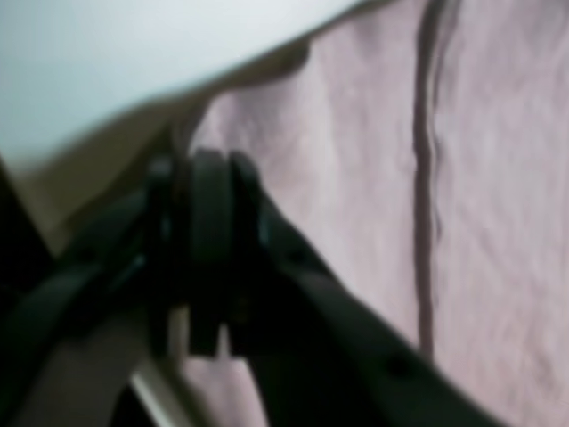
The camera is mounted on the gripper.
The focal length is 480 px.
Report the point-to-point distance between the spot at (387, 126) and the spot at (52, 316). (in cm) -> That's roughly 15.1 centimeters.
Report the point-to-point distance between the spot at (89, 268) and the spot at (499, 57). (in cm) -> That's roughly 20.1 centimeters.
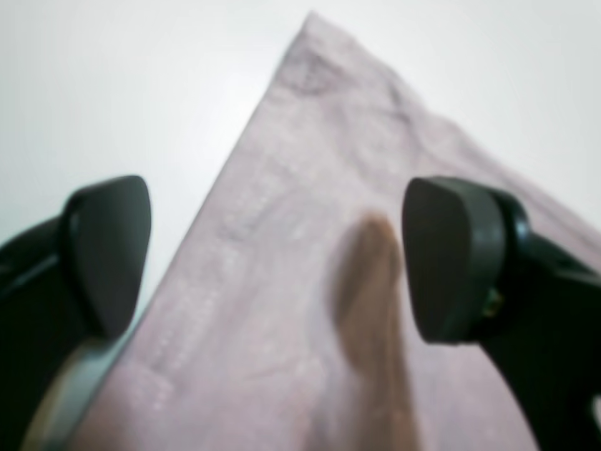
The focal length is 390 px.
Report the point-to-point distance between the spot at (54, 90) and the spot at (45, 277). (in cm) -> That's roughly 8.2 centimeters.
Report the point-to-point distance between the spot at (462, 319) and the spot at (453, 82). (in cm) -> That's roughly 10.9 centimeters.
